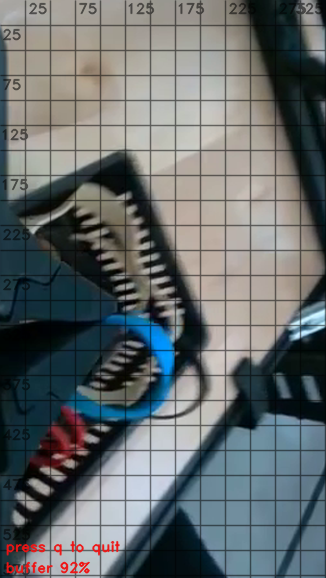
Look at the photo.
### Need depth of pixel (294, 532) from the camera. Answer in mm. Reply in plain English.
Around 1881 millimetres.

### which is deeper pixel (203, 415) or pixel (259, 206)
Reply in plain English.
Pixel (259, 206) is deeper.

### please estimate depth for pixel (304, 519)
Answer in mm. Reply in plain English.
Close to 1948 millimetres.

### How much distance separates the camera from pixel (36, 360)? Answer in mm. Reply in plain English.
Looks like 69 millimetres.

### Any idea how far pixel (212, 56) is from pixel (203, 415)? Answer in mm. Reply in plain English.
Around 286 millimetres.

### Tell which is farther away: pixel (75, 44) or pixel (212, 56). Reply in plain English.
pixel (212, 56)

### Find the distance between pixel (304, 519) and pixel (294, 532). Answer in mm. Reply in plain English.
Roughly 99 millimetres.

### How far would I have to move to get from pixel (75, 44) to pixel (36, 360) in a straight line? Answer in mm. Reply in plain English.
About 234 millimetres, straight-line.

